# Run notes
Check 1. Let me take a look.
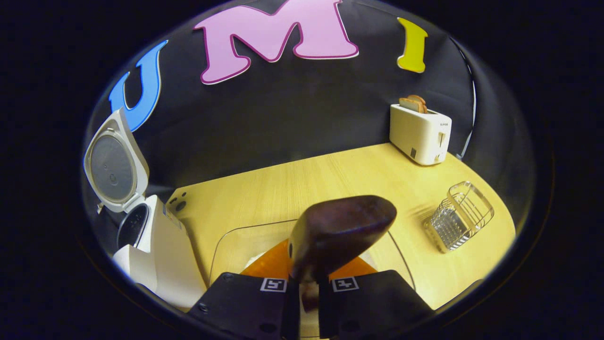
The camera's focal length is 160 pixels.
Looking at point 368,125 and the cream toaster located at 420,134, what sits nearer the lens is the cream toaster located at 420,134.
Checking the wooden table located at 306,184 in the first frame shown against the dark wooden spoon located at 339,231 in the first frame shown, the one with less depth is the dark wooden spoon.
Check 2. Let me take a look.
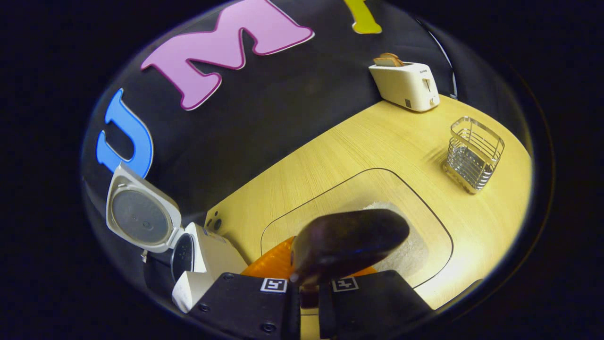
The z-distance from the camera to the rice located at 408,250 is 6.2 inches.
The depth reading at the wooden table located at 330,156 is 16.3 inches.
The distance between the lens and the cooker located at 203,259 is 7.5 inches.
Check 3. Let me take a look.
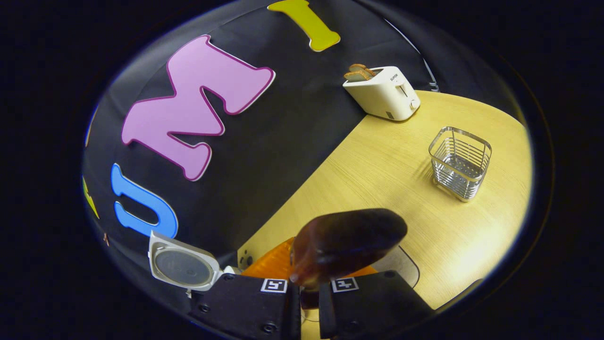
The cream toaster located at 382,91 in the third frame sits 11.2 inches from the camera.
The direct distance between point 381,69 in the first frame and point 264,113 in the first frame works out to 13.6 inches.
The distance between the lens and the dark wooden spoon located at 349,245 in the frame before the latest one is 1.8 inches.
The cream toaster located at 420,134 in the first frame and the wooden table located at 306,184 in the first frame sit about 13.7 inches from each other.
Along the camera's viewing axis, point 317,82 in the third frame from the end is 11.5 inches out.
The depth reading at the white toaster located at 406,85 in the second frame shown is 10.4 inches.
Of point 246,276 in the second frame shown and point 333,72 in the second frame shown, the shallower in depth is point 246,276 in the second frame shown.
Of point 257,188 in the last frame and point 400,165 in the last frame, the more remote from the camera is point 257,188 in the last frame.
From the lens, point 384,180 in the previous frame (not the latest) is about 10.8 inches away.
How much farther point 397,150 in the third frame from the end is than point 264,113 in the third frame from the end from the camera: 4.4 inches.
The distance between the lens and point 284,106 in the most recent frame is 13.9 inches.
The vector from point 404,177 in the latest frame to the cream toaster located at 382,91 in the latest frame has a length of 9.4 inches.
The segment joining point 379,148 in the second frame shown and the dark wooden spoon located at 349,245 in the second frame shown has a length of 13.8 inches.
